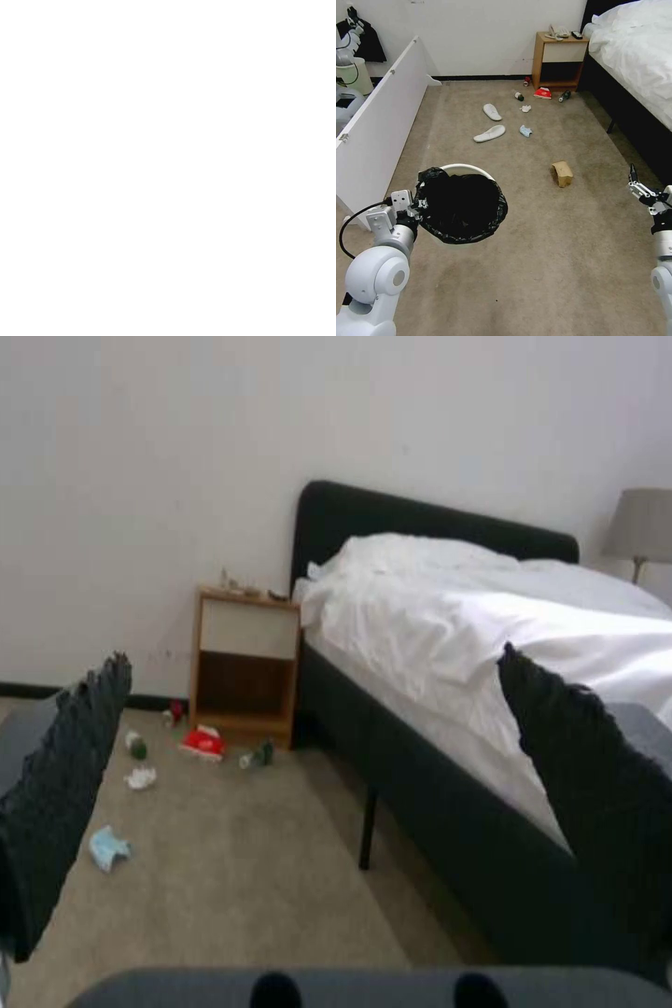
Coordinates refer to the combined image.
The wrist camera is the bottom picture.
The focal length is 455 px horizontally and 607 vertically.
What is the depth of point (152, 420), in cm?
183.4
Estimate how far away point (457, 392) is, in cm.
208.1
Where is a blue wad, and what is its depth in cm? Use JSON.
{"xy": [109, 848], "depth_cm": 104.1}
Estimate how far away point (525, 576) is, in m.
1.725
